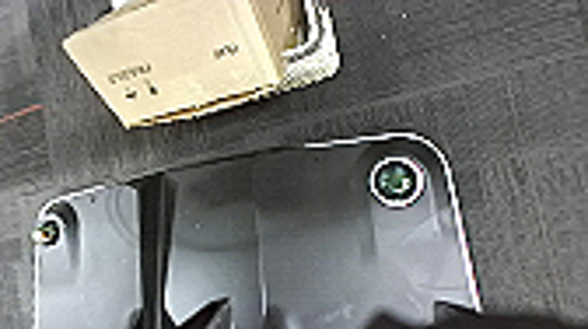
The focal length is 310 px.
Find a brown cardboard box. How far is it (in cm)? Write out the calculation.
Pixel: (176, 57)
Edge pixels: (78, 63), (281, 63)
Size in the image = 281 - 78 = 203 px
Real size ≈ 27.6 cm
Depth = focal length × real size / size in the image = 310 × 27.6 / 203 = 42.1 cm
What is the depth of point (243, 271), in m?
0.415
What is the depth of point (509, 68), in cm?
53.0
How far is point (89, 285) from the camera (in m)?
0.466
